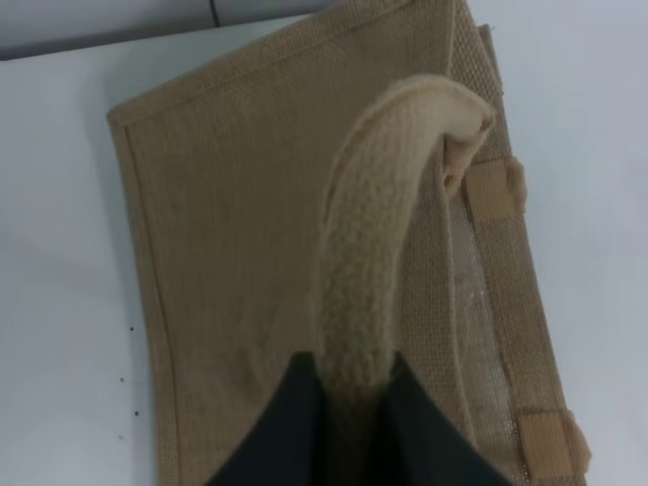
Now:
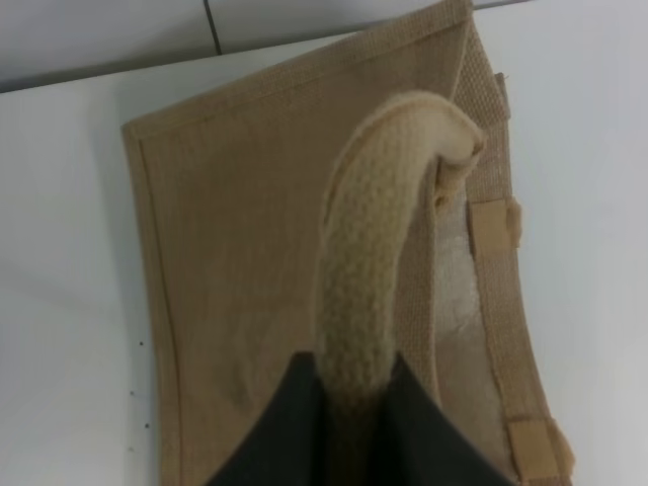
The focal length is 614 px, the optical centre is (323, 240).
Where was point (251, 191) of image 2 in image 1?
[250, 174]
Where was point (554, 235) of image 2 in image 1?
[566, 227]
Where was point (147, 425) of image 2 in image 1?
[136, 413]
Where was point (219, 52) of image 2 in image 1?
[217, 23]
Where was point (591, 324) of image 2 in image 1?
[602, 321]
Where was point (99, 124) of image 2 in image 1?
[92, 97]
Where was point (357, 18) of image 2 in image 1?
out of view
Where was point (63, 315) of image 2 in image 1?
[52, 297]
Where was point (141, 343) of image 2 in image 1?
[131, 328]
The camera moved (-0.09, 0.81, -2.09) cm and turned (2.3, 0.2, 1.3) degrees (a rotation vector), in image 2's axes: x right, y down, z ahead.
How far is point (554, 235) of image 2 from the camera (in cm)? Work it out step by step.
In image 1: (566, 227)
Lens distortion: small
Corrected for the turn = (566, 227) rotated by (-2.3, -0.2, -1.3) degrees = (563, 246)
Parallax in y = 246 - 235 = 11 px
Pixels from centre = 246 - 240 = 6 px
Depth = (focal length * move down - pixels from centre * move ahead) / parallax = (614 * 0.81 - 6 * (-2.09)) / 11 = (497.34 - (-12.54)) / 11 = 509.88 / 11 = 46.4 cm
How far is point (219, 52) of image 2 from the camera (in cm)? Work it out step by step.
In image 1: (217, 23)
Lens distortion: small
Corrected for the turn = (217, 23) rotated by (-2.3, -0.2, -1.3) degrees = (212, 53)
Parallax in x = 212 - 219 = -7 px, too small to triangulate
Depth ≈ 54.2 cm
